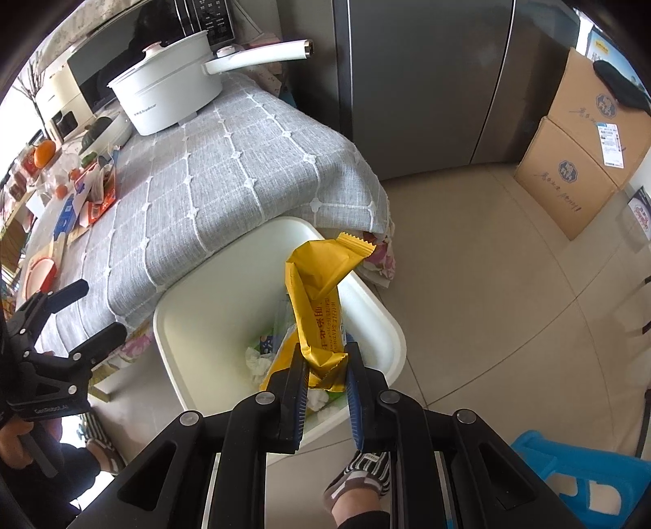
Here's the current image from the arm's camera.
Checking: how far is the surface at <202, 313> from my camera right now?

0.303 m

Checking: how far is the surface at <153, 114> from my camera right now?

0.306 m

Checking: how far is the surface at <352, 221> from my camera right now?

0.291 m

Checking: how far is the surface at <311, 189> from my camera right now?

0.259 m

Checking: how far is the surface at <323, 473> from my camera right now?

0.377 m

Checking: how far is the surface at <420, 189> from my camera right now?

0.632 m

